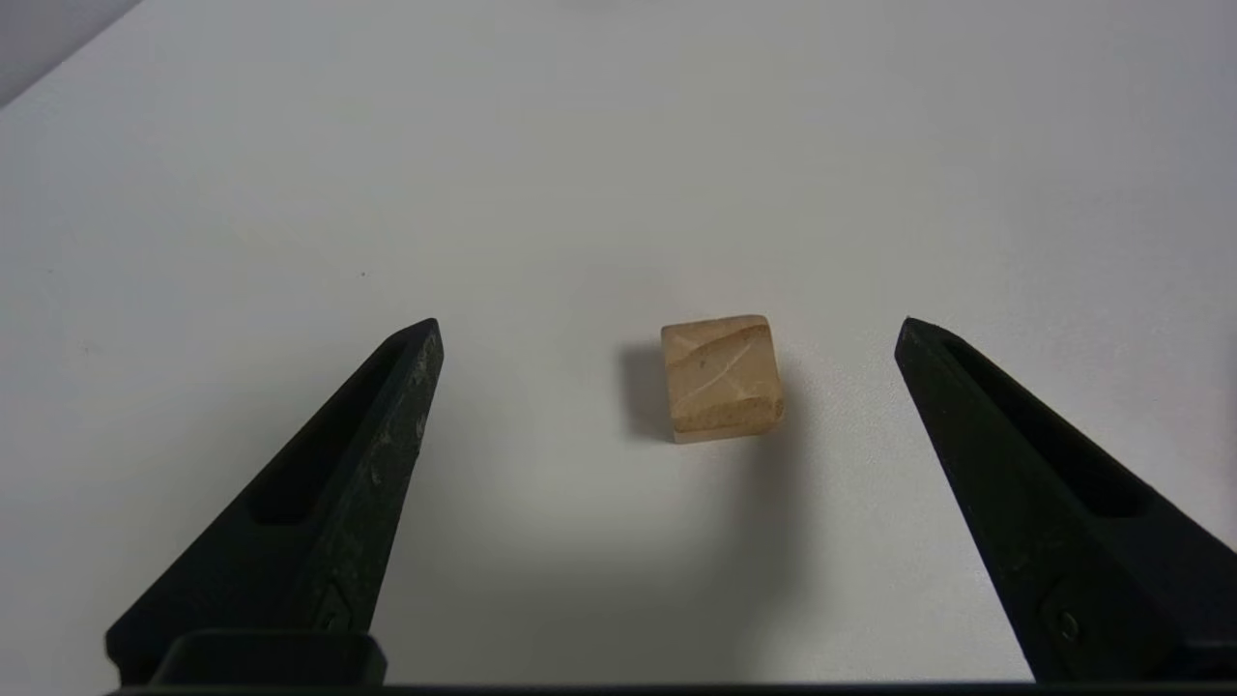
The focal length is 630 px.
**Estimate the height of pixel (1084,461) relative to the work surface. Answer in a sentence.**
It's 7.4 centimeters up.

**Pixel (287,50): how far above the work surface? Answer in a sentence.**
It's 0.0 centimeters up.

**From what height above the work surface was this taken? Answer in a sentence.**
It's 16.5 centimeters up.

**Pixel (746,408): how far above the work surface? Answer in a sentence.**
It's 2.5 centimeters up.

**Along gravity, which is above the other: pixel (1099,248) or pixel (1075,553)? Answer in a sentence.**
It's pixel (1075,553).

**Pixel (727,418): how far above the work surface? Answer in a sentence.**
It's 2.4 centimeters up.

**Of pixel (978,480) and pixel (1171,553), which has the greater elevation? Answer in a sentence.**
Pixel (1171,553) is higher.

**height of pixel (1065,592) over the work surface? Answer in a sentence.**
Its height is 7.8 centimeters.

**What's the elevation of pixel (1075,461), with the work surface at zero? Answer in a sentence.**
Its height is 7.4 centimeters.

